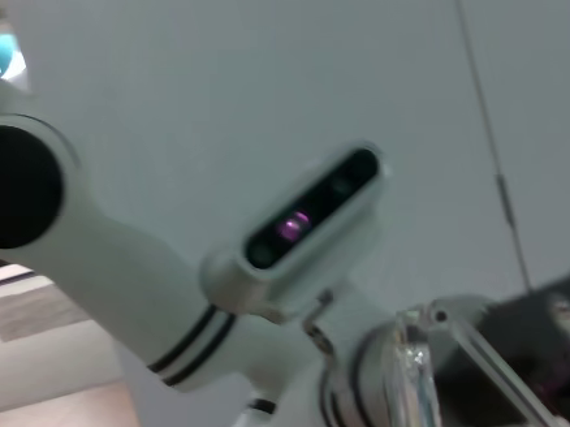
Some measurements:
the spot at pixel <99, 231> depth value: 41.6 cm.
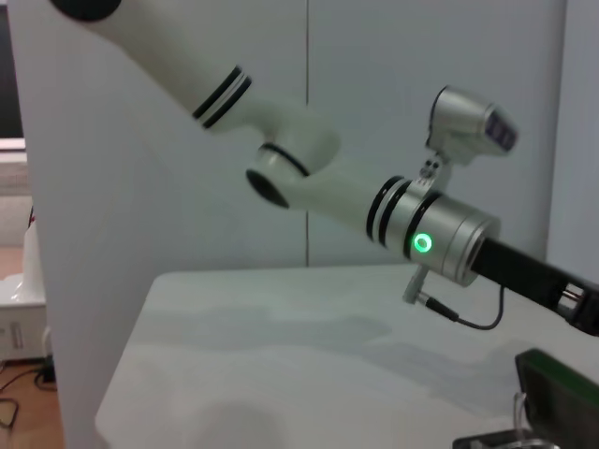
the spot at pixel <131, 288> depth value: 83.4 cm.
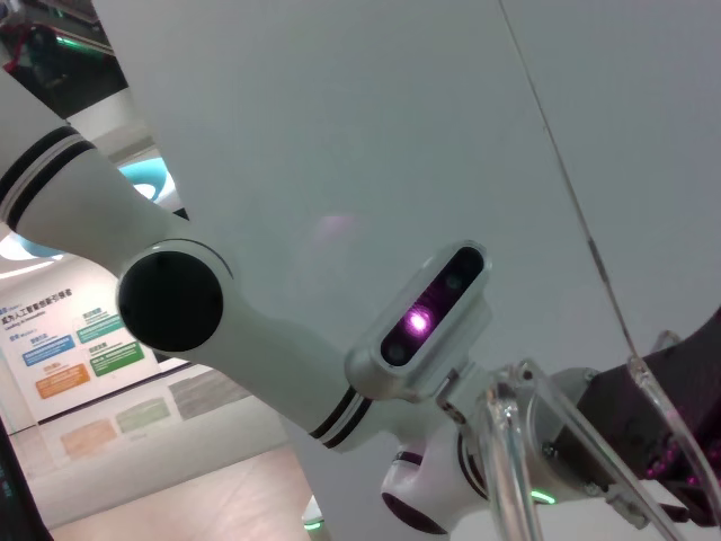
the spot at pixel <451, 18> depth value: 65.4 cm.
